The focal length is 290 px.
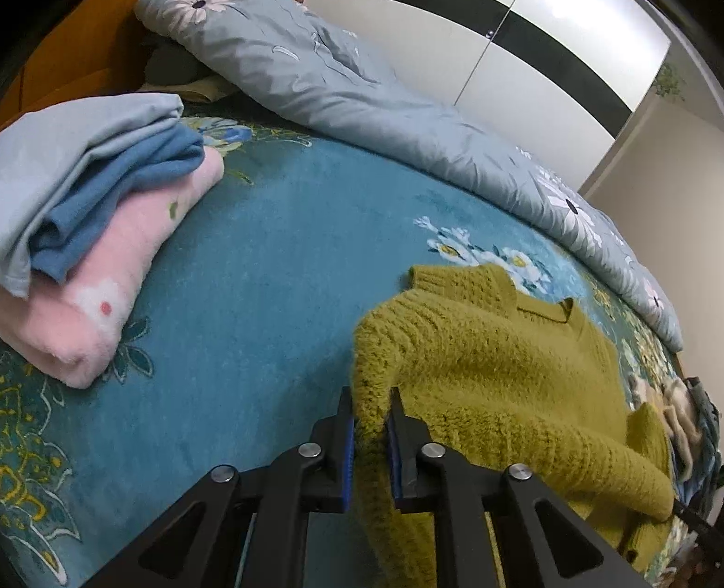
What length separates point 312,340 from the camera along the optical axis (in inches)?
7.44

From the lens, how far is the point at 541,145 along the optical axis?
1.353 metres

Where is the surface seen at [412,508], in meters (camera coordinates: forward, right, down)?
(0.057, 0.013, 0.055)

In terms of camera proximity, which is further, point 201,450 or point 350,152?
point 350,152

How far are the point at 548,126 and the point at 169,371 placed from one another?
79.05 inches

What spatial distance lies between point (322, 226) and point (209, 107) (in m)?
0.433

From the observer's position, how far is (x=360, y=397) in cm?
10.3

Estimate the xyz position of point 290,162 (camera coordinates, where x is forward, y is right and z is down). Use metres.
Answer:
(0.346, -0.096, -0.179)

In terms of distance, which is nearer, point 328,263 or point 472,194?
point 328,263

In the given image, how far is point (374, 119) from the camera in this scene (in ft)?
1.395

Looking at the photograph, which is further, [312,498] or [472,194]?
[472,194]

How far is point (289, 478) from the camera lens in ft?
0.197

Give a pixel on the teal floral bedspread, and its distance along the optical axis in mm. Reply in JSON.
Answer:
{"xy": [267, 280], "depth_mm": 209}

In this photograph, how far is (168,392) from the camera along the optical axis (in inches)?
5.16

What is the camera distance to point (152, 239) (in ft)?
0.494

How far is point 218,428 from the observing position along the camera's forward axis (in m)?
0.131

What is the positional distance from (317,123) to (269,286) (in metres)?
0.352

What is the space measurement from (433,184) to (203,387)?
440 millimetres

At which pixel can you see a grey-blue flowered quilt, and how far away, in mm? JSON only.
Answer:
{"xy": [361, 96], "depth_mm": 442}

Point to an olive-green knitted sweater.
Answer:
(498, 365)
